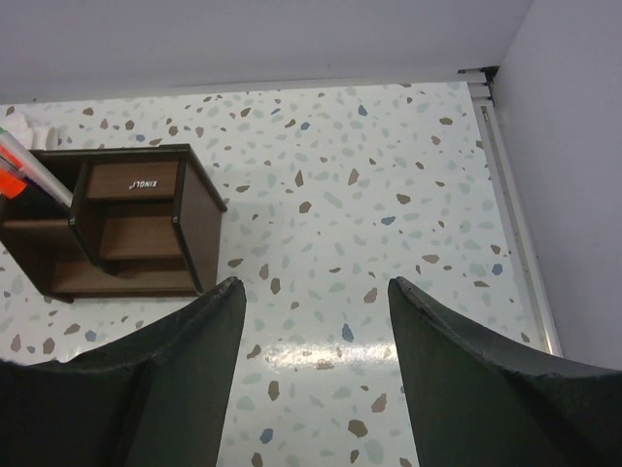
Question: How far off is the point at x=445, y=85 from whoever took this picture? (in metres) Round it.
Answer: 0.59

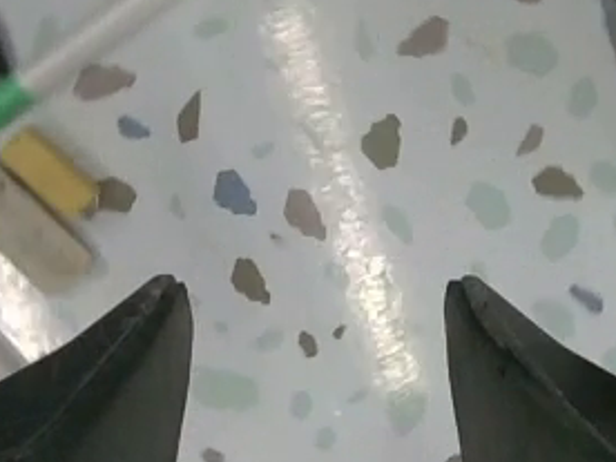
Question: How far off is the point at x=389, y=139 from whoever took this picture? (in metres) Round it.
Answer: 0.32

